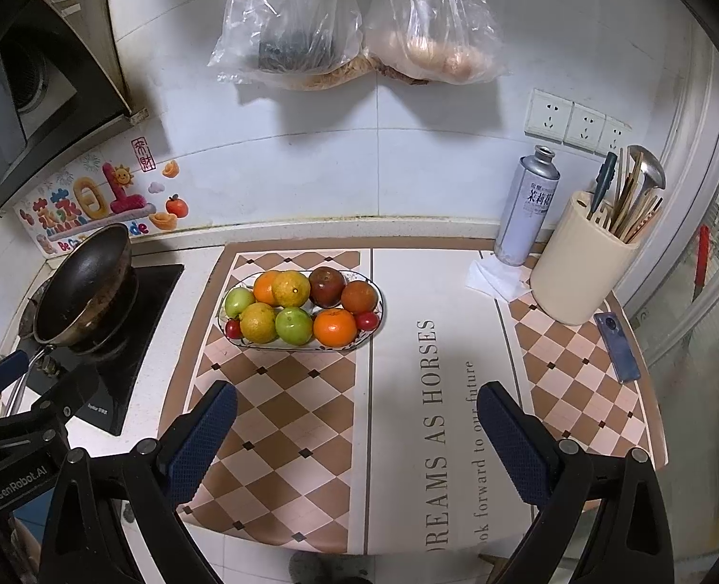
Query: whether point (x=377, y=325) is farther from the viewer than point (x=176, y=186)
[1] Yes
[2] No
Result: 2
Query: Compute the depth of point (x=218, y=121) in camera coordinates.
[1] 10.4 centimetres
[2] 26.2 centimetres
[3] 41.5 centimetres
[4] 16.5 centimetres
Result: 3
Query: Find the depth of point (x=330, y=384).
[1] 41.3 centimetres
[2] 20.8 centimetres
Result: 1
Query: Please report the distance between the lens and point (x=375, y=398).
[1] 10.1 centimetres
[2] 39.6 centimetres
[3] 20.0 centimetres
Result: 2
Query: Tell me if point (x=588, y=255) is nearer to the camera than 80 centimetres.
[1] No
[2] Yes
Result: 2
